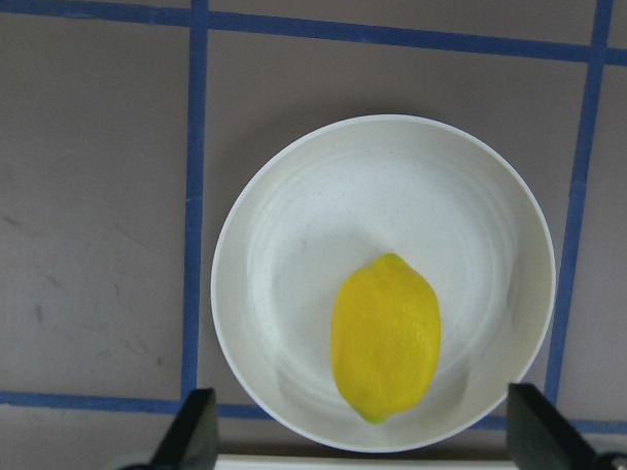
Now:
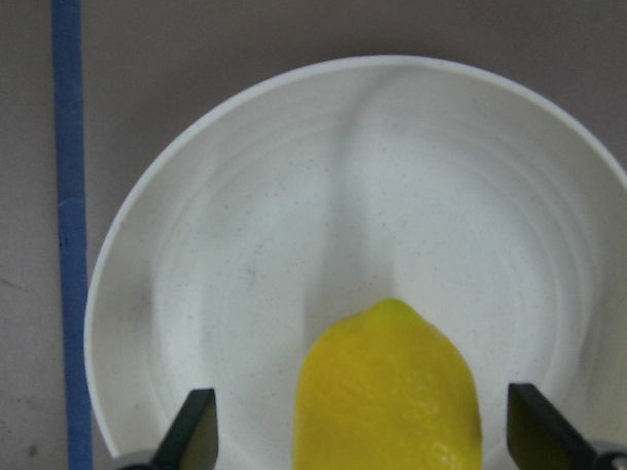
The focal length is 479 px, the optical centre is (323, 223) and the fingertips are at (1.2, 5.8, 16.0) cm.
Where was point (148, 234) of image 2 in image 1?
[246, 217]
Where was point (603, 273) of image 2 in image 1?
[519, 242]
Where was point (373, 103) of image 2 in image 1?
[378, 140]
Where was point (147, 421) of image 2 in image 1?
[240, 334]
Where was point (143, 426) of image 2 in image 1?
[238, 337]
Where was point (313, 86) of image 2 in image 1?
[345, 131]
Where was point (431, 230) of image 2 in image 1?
[414, 215]
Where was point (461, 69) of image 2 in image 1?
[430, 122]
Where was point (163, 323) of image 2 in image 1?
[249, 274]
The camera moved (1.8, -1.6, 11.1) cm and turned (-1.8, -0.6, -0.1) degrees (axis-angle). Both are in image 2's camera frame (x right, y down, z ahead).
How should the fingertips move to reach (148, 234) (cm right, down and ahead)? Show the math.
Match in image 1: (246, 217)
Lens distortion: small
Without the rotation = (246, 217) rotated by (1.8, 0.6, 0.1) degrees = (251, 202)
Shift in x = 251 - 148 = 103 px
Pixels from centre = 251 - 323 = -72 px
Depth = (focal length × move right - pixels from centre × move ahead) / shift = (479 × 1.8 - (-72) × 11.1) / 103 = (862.2 - (-799.2)) / 103 = 1661.4 / 103 = 16.1 cm
Right of the camera = (x - centre x) × depth / focal length = (148 - 323) × 16.1 / 479 = -5.9 cm
Down from the camera = (y - centre y) × depth / focal length = (234 - 223) × 16.1 / 479 = 0.4 cm
Offset = (right, down, depth) - fingertips = (-5.9, 0.4, 16.1) - (1.2, 5.8, 16.0) = (-7.1, -5.4, 0.1) cm
Is that point where the fingertips would close? no
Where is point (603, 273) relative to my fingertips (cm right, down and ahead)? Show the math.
Match in image 1: (519, 242)
Lens distortion: small
Without the rotation = (519, 242) rotated by (1.8, 0.6, 0.1) degrees = (525, 227)
Shift in x = 525 - 603 = -78 px
Pixels from centre = 525 - 323 = 202 px
Depth = (focal length × move right - pixels from centre × move ahead) / shift = (479 × 1.8 - 202 × 11.1) / (-78) = (862.2 - 2242.2) / (-78) = -1380 / (-78) = 17.7 cm
Right of the camera = (x - centre x) × depth / focal length = (603 - 323) × 17.7 / 479 = 10.3 cm
Down from the camera = (y - centre y) × depth / focal length = (273 - 223) × 17.7 / 479 = 1.8 cm
Offset = (right, down, depth) - fingertips = (10.3, 1.8, 17.7) - (1.2, 5.8, 16.0) = (9.1, -4.0, 1.7) cm
Is that point where the fingertips would close? no
